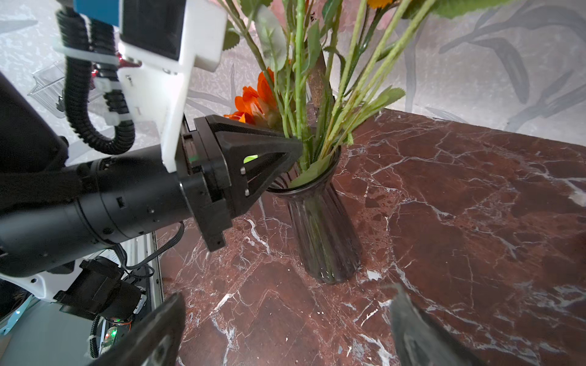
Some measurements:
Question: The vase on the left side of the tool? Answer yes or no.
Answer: no

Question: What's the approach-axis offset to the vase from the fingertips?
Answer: 148 mm

